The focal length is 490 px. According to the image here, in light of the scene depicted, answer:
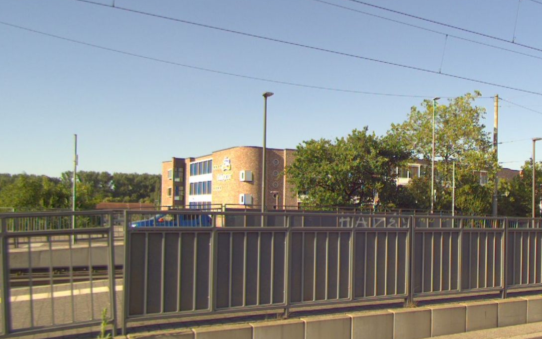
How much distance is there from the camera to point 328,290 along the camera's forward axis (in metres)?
4.74

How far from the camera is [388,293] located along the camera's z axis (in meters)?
5.00

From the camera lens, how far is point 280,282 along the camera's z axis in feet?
14.8

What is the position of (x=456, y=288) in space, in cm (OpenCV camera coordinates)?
(211, 130, 526)

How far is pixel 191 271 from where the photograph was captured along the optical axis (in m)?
4.26

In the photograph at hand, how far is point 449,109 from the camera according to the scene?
3803 centimetres

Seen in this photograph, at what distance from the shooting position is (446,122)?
41.0 meters

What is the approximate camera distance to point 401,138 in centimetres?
3890

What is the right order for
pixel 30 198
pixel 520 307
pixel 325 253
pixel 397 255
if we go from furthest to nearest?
pixel 30 198, pixel 520 307, pixel 397 255, pixel 325 253

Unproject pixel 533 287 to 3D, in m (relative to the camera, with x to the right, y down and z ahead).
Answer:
(3.52, 1.51, 6.06)

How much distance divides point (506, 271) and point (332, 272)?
240 centimetres

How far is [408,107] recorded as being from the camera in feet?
134

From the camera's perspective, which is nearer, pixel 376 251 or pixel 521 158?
pixel 376 251

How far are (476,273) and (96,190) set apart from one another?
117ft

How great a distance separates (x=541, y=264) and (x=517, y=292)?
0.51 m

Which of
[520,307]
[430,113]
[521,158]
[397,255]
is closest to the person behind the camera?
[397,255]

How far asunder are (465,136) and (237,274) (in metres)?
36.3

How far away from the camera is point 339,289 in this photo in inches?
189

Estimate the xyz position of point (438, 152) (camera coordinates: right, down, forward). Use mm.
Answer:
(13728, -1434, 38793)

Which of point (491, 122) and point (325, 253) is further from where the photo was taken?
point (491, 122)

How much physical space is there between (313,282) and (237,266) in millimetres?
790

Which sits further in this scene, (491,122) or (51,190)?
(491,122)

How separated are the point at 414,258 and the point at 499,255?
132 cm
